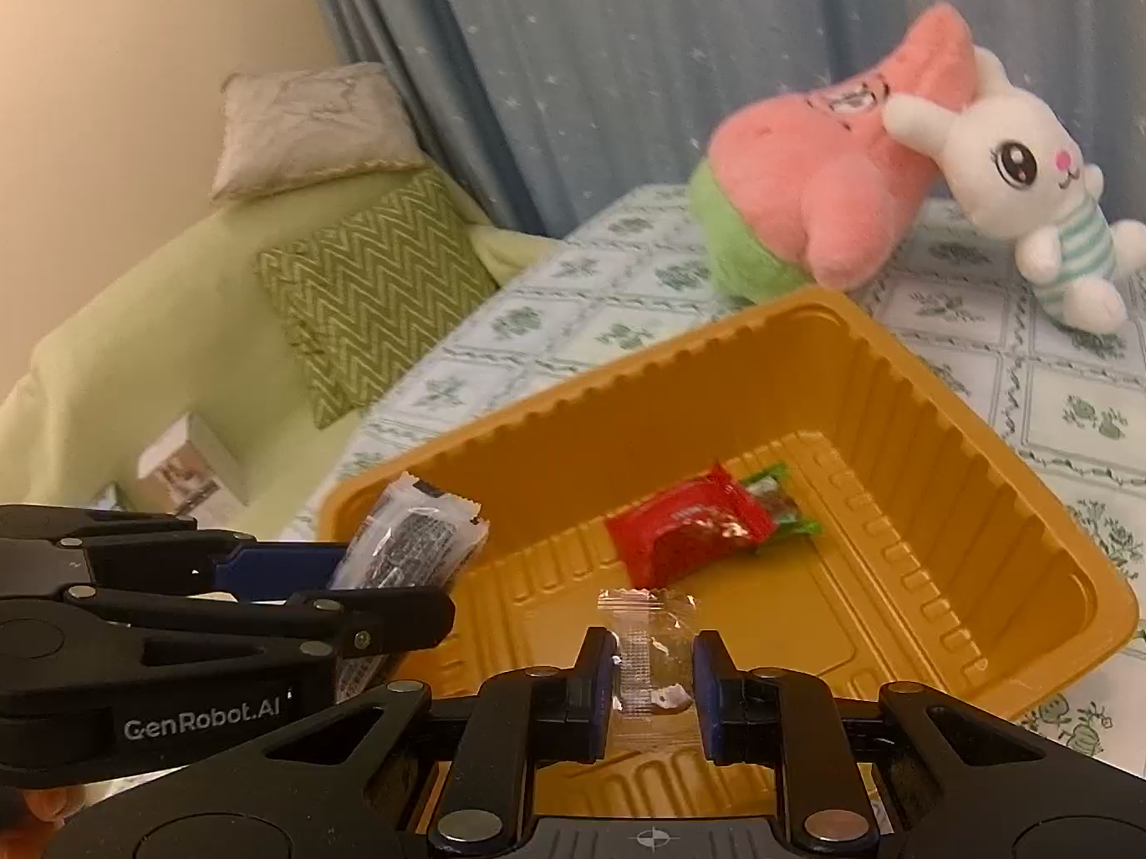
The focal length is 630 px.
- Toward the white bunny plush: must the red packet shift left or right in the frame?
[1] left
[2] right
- 2
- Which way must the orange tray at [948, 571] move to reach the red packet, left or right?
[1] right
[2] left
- 2
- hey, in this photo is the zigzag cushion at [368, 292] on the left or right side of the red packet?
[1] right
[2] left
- 2
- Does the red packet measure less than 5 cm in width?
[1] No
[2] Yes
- 2
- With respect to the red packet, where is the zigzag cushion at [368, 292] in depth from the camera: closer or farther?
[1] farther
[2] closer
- 1
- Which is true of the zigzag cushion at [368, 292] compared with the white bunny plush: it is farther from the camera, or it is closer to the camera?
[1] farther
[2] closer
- 1
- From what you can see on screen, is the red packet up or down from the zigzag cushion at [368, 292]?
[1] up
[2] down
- 2
